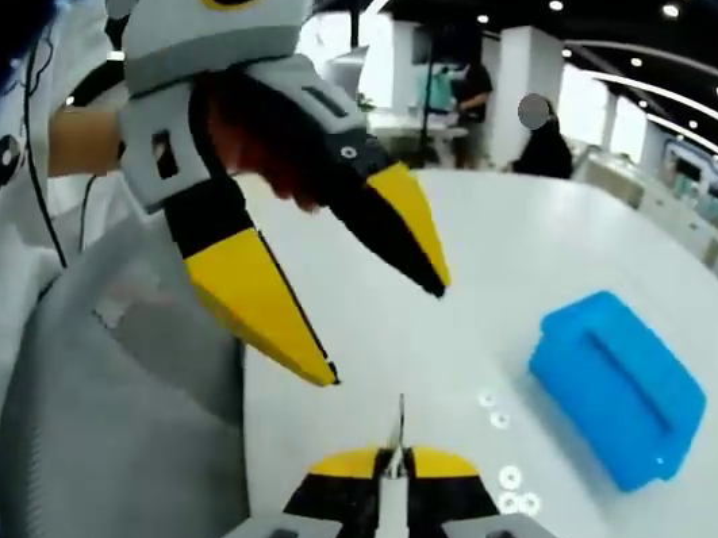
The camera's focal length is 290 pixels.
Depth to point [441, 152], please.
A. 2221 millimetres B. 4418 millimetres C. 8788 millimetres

A.

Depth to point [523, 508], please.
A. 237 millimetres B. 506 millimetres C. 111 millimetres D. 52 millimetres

C.

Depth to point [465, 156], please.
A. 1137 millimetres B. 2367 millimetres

B.

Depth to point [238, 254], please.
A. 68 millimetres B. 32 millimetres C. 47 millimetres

A.

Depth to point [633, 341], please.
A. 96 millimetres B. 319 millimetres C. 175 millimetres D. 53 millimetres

C.

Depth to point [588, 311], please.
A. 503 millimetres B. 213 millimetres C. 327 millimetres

B.

